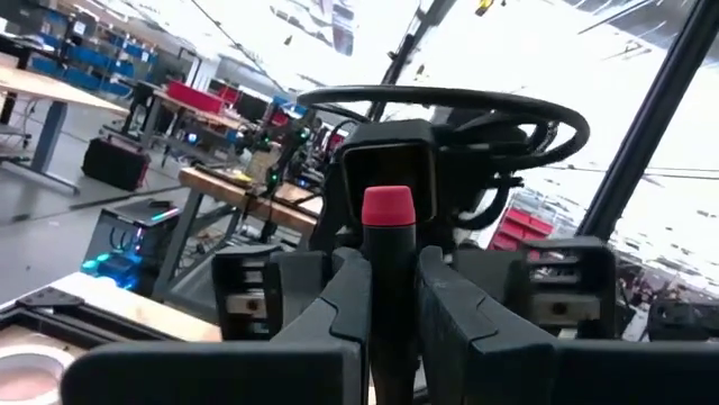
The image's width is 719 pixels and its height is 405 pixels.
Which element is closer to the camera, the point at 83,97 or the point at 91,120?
the point at 83,97

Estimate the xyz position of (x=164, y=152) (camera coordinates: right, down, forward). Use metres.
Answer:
(-2.536, -0.682, 4.651)

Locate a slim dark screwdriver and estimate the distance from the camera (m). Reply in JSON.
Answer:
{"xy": [389, 243], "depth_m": 0.095}

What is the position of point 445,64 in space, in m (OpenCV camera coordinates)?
(0.981, -1.651, 4.258)

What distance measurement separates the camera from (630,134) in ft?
1.73

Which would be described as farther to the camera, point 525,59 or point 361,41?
point 361,41

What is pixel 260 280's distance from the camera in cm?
18.3

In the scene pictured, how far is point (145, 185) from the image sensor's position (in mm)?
3864

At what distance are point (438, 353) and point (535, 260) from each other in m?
0.10

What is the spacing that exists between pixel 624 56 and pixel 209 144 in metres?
4.46

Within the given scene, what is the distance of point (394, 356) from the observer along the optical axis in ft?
0.32

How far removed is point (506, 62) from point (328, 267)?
4298 millimetres

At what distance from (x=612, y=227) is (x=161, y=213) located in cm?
209.0

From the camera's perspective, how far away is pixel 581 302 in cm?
15.3

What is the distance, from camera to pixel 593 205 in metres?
0.54

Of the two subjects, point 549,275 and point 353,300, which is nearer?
point 353,300

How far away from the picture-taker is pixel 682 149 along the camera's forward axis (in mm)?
3208

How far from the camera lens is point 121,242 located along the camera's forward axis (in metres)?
1.80

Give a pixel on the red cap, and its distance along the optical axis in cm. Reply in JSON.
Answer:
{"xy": [389, 207], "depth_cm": 9.5}
